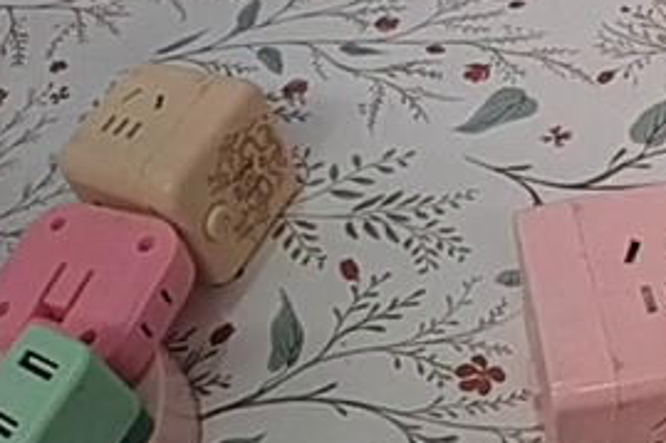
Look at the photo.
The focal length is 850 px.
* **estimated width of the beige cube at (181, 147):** 75 mm
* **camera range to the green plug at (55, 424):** 203 mm
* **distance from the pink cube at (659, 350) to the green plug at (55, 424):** 145 mm
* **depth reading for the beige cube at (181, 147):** 266 mm
